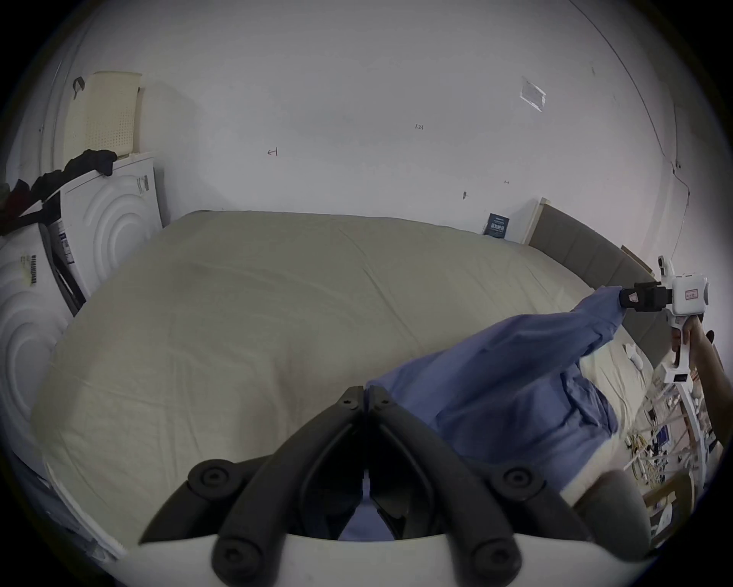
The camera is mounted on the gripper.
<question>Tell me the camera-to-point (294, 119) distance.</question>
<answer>0.700 meters</answer>
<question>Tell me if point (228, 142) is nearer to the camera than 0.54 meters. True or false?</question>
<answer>False</answer>
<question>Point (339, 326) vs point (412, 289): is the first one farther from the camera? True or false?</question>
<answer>False</answer>
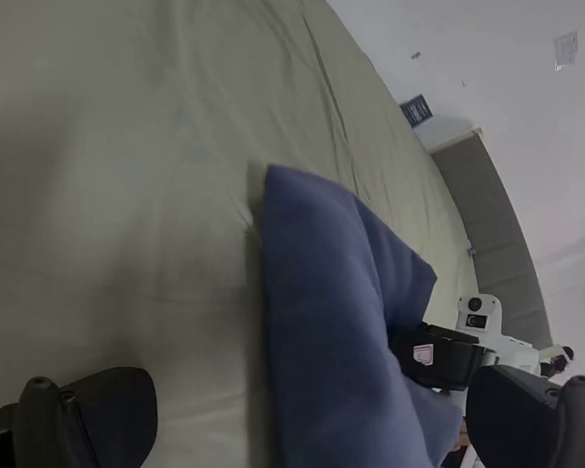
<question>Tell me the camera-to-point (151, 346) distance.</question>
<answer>0.089 meters</answer>
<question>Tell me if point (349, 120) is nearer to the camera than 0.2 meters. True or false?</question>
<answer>False</answer>
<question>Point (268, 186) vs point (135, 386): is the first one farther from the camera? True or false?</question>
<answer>True</answer>
